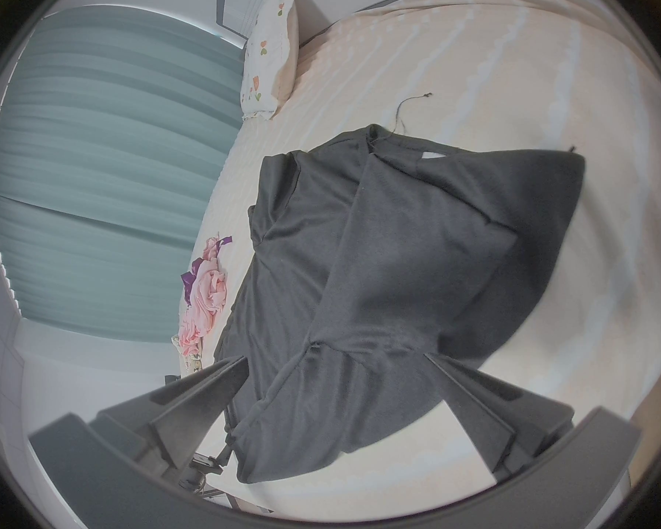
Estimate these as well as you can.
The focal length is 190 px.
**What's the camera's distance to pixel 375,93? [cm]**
~18.9 centimeters

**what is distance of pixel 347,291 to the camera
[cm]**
~16.0 centimeters

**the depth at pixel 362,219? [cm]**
~16.6 centimeters

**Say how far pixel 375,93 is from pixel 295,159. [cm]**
~14.3 centimeters

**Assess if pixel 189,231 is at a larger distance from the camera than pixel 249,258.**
yes

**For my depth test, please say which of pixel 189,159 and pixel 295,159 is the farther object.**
pixel 189,159

